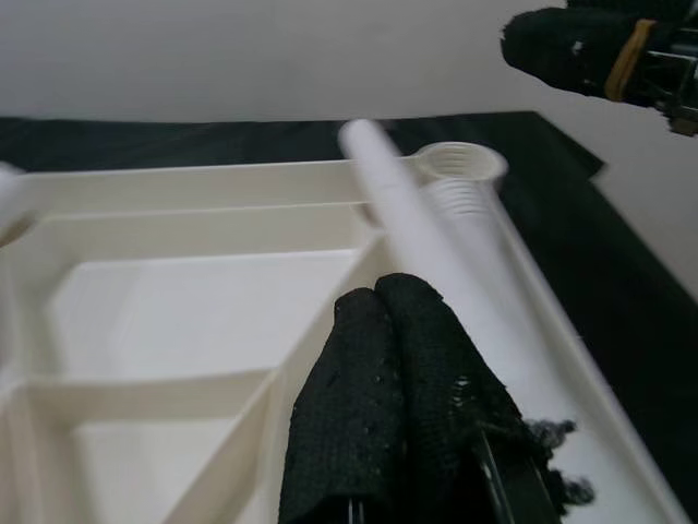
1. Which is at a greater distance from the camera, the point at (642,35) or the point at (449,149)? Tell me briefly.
The point at (449,149), it's more distant.
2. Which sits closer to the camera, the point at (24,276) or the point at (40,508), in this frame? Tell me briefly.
It looks like the point at (40,508) is nearer.
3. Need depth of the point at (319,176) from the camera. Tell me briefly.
Maybe 260 millimeters.
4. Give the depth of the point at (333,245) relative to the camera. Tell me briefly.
I'd estimate 275 millimeters.
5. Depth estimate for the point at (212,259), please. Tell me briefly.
Somewhere near 275 millimeters.
